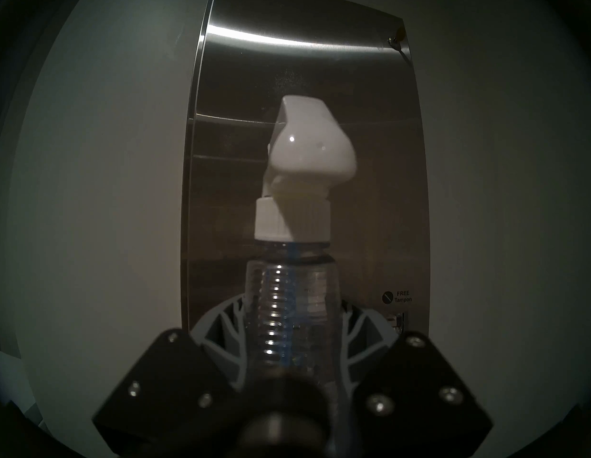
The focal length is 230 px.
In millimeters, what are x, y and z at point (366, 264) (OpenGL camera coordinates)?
(87, -44, -280)

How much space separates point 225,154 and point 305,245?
20.1cm

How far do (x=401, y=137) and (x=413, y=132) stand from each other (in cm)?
2.4

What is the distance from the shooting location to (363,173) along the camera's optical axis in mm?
286

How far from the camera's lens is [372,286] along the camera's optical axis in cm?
28.0

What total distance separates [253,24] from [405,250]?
1.166 feet

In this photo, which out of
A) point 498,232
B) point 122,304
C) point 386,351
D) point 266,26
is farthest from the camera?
point 498,232

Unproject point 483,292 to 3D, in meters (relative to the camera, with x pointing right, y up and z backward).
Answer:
(0.359, -0.120, -0.395)

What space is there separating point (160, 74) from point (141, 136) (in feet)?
0.302

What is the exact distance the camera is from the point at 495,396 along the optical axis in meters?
0.393

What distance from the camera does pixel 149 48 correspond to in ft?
0.901

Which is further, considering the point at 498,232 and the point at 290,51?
the point at 498,232

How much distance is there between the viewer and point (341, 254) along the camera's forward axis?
27.3cm

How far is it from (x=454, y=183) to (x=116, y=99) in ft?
1.797

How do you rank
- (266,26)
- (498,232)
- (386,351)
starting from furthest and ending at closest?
(498,232) → (266,26) → (386,351)

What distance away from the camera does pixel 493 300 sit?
0.400 m

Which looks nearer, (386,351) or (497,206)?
(386,351)

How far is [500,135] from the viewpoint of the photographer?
43.2 centimetres

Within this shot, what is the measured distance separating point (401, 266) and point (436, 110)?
312 mm

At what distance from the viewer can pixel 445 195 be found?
383 mm

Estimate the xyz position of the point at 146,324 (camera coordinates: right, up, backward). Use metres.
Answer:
(-0.167, -0.107, -0.238)

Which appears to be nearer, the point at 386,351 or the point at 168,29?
the point at 386,351

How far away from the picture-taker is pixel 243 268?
0.813ft
